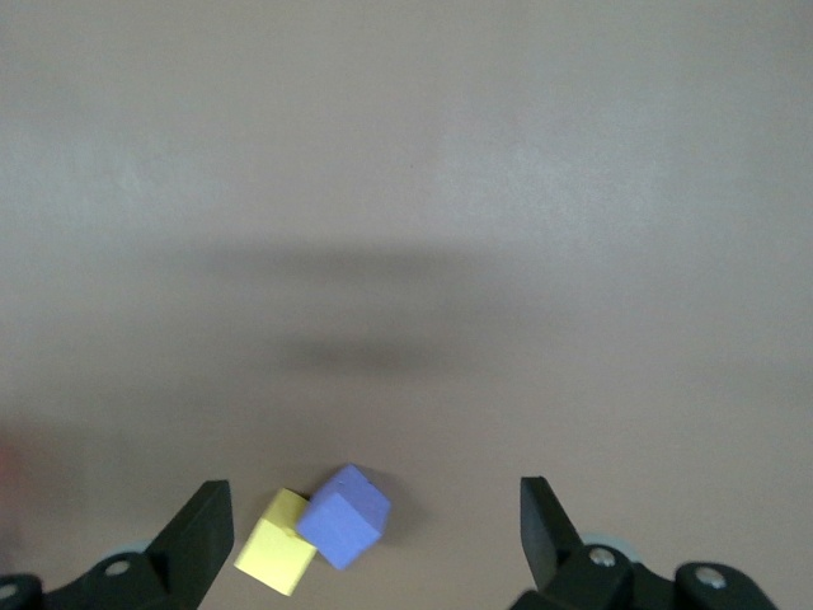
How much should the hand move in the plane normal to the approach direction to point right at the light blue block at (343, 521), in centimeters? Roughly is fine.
left: 5 cm and down: 17 cm
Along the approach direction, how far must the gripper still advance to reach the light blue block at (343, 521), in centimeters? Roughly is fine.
27 cm
